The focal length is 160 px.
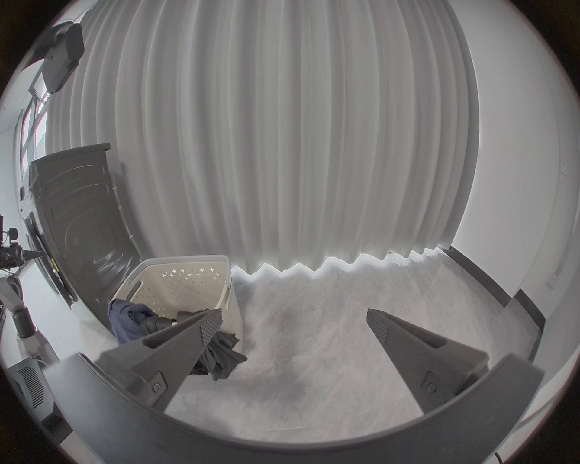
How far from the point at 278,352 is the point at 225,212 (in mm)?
680

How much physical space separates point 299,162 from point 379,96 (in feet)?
1.644

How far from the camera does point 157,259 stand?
47.9 cm

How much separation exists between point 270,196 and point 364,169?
0.489 m

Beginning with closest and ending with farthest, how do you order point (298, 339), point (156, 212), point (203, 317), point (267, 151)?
point (203, 317)
point (298, 339)
point (267, 151)
point (156, 212)

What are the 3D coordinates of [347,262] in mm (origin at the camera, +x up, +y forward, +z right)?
(-201, 976, 371)

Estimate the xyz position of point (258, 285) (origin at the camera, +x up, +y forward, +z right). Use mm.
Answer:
(-306, 858, -180)

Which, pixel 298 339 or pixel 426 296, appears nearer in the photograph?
pixel 298 339

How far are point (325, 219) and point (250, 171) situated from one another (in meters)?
0.429

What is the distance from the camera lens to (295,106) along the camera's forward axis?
0.552 m

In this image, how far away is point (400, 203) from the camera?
2.575ft

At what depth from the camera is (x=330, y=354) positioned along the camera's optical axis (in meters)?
0.508

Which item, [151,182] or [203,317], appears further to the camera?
[151,182]

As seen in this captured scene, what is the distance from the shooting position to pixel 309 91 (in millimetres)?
535

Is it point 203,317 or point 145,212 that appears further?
point 145,212

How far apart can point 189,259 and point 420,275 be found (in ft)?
4.299

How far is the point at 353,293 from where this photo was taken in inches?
30.99

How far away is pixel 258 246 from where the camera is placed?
85.3 centimetres

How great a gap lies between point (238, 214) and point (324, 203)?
411mm

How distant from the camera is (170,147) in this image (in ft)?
1.957

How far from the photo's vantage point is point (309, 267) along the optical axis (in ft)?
3.103

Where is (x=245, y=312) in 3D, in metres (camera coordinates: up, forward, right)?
(-0.389, 0.691, -0.214)

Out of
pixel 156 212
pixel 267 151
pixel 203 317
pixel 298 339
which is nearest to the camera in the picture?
pixel 203 317
